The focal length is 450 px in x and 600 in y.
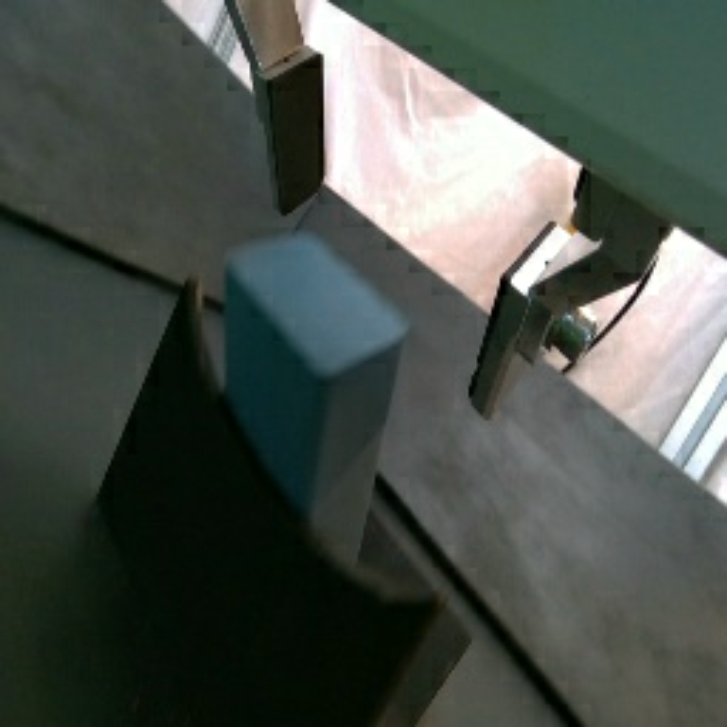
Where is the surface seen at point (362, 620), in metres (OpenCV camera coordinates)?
(0.002, 0.047, 0.108)

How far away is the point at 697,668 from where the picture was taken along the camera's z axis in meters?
0.286

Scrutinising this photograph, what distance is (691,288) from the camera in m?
0.462

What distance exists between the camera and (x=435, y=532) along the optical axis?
0.332m

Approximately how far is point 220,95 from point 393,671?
1.534ft

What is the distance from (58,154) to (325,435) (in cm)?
31.7

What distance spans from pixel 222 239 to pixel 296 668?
1.253ft

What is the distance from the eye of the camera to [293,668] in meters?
0.117

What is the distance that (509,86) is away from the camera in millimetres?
71

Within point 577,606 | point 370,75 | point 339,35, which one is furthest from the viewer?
point 339,35

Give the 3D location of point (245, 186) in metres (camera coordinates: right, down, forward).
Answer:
(-0.118, -0.146, 0.478)

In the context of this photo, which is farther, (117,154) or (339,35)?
(339,35)

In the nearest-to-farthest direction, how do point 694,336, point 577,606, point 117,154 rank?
point 577,606
point 117,154
point 694,336

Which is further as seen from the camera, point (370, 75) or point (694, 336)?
point (370, 75)

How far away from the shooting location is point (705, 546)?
1.088 feet

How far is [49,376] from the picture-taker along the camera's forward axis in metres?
0.206

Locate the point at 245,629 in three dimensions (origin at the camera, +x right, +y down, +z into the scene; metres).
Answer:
(-0.031, 0.057, 0.127)

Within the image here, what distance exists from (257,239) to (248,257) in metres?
0.369

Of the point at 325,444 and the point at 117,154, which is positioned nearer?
the point at 325,444

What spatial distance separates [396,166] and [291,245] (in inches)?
22.80

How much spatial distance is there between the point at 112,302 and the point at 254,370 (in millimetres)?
228

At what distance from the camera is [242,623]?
0.128 m

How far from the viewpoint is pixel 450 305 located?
1.555ft
